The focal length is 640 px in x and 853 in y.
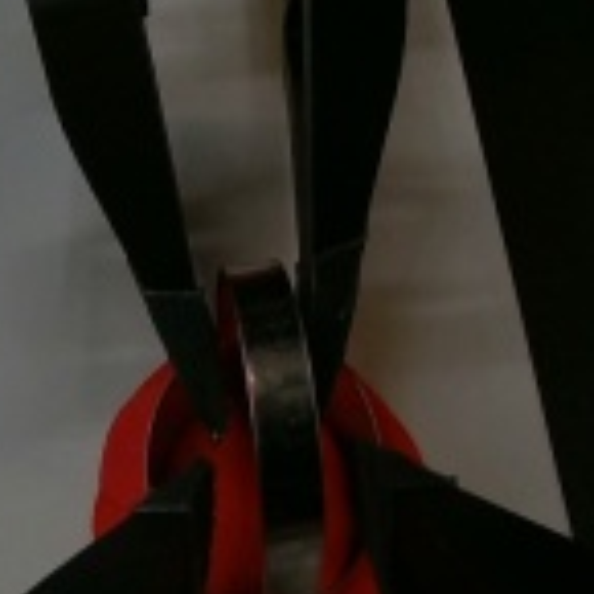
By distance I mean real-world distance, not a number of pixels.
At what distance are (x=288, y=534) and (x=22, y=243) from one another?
0.353ft

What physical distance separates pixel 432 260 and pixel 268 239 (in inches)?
1.93

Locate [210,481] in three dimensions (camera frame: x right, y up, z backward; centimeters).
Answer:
(-2.0, -3.1, -14.3)

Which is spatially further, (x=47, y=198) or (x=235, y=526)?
(x=47, y=198)

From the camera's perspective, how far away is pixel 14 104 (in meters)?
0.20

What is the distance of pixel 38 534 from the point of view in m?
0.15

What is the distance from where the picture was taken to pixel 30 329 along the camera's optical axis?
17.4 centimetres

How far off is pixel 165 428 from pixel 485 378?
89mm

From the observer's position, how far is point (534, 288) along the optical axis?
194 mm

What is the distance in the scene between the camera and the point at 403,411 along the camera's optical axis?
0.574 ft

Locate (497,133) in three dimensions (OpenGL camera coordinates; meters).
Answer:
(0.065, 0.039, -0.216)

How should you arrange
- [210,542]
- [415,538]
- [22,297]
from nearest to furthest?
[415,538], [210,542], [22,297]

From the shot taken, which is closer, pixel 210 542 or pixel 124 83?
pixel 124 83

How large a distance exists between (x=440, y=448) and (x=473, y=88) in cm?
9.9

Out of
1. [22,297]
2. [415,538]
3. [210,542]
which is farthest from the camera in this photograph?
[22,297]

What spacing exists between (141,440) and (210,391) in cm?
2.2

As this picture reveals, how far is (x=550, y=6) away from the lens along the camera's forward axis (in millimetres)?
242

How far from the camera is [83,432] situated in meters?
0.16

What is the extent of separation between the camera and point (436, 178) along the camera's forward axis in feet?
0.68

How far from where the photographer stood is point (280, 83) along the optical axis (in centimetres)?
21.6

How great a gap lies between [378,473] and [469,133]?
0.12 metres

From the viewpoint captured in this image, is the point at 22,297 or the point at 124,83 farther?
the point at 22,297

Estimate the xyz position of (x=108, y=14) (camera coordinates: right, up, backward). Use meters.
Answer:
(-0.034, 0.037, -0.116)
